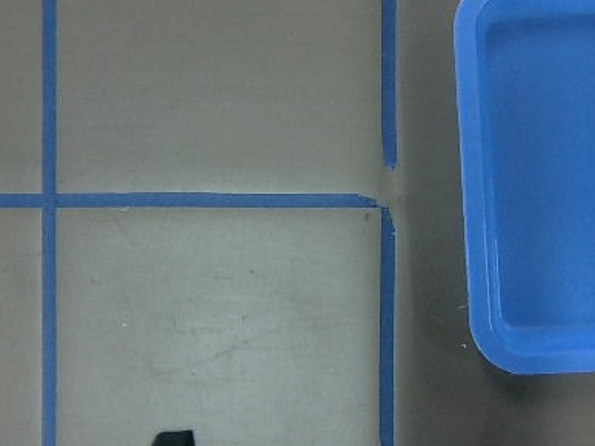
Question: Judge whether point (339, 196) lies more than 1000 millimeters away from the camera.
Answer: no

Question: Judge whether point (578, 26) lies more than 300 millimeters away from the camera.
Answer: yes

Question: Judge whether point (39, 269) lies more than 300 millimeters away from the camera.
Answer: yes

